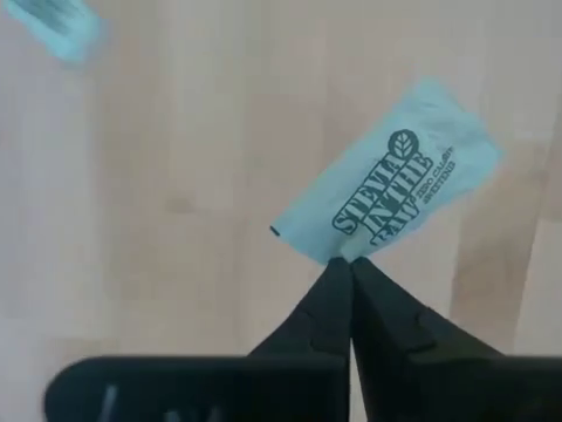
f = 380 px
what is distance between the spot at pixel x=15, y=305 and the Stevia sachet at pixel x=396, y=188
Answer in cm.
around 27.8 cm
What's the extra depth of the spot at pixel x=18, y=382 beyond the spot at pixel x=208, y=90? Answer in cm.
around 5.7 cm
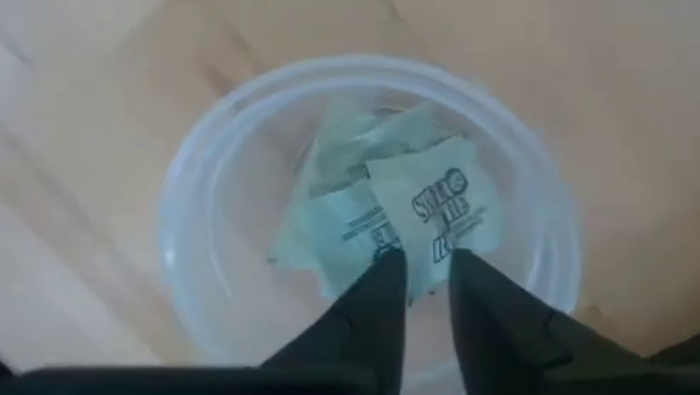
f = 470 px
what is distance between the spot at pixel x=73, y=280 and the topmost sachet at pixel x=441, y=210
Answer in cm.
around 15.4 cm
What's the extra depth of the spot at pixel x=96, y=342 beyond the topmost sachet at pixel x=441, y=210? Answer in cm.
around 7.7 cm
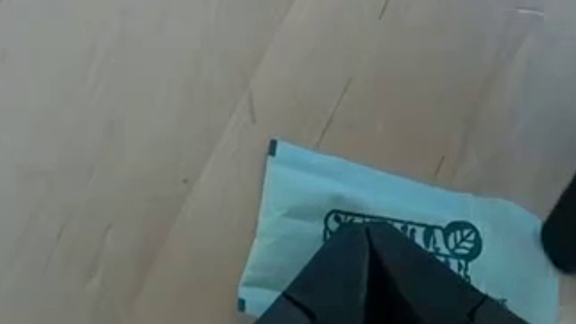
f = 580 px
what is distance between the sachet at pixel x=337, y=190 and the spot at pixel x=464, y=172
Answer in cm.
around 2.7 cm
